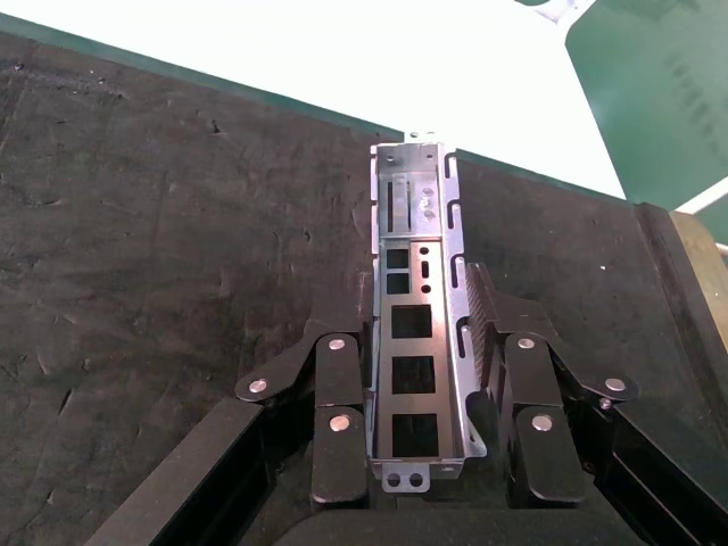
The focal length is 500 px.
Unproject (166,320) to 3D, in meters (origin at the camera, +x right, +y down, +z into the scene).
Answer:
(-0.062, 0.015, 0.159)

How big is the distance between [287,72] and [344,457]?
0.370 meters

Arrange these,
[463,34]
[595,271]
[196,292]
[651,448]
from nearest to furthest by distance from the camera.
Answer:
[651,448] → [196,292] → [595,271] → [463,34]

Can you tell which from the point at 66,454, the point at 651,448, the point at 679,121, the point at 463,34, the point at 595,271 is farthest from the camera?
the point at 679,121

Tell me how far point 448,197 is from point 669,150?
2169 mm

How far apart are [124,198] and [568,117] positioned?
542 millimetres

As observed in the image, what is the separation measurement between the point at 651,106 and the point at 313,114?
7.285ft

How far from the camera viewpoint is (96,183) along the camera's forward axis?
0.171 metres

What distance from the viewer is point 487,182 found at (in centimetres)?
25.2

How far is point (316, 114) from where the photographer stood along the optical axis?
9.07 inches

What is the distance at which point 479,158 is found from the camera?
0.859ft

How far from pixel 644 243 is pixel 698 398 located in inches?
3.77

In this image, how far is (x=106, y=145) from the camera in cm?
17.9

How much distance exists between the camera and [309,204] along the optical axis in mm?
204

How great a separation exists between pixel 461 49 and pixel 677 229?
1.093 feet

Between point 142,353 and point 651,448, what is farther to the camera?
point 142,353

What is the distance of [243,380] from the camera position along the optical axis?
0.360 feet

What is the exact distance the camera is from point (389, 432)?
14.4cm

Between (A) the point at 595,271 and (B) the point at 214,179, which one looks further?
(A) the point at 595,271

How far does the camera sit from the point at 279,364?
11.5cm

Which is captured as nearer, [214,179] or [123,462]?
[123,462]

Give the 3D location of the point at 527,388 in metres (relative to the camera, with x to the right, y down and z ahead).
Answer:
(0.034, 0.024, 0.101)

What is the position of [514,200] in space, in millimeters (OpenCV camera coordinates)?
(79, -38, 254)
